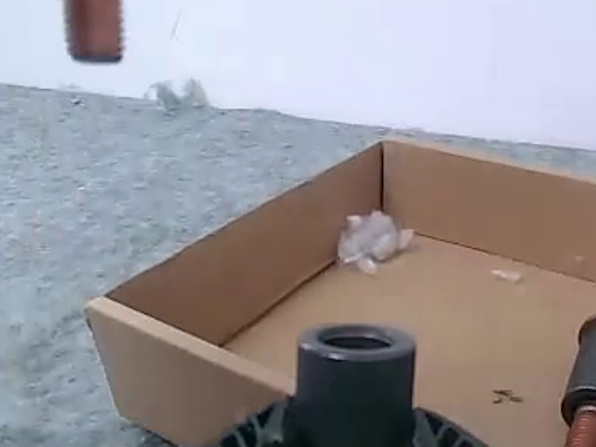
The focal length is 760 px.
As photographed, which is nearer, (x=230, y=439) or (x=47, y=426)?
(x=230, y=439)

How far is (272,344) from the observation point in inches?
10.67

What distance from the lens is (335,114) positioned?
1.630 ft

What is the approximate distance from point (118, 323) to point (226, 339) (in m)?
0.07

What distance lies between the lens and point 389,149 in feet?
1.06

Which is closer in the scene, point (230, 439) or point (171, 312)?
point (230, 439)

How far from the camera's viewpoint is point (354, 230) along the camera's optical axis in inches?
12.34

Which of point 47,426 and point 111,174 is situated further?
point 111,174

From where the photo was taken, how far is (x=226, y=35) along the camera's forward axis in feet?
1.68

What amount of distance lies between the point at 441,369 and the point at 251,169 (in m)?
0.20

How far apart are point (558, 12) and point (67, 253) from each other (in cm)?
27.6

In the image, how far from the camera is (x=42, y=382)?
26.7cm

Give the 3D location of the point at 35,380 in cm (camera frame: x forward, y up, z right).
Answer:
(26.9, -5.4, -8.9)

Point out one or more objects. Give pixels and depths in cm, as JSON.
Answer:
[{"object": "sleeve", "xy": [354, 427], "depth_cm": 11.5}]

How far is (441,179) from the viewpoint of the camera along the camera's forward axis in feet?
1.03

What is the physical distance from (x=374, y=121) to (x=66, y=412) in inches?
11.50

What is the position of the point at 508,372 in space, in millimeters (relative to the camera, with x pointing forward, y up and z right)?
(245, -49, 70)

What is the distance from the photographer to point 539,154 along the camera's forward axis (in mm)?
422
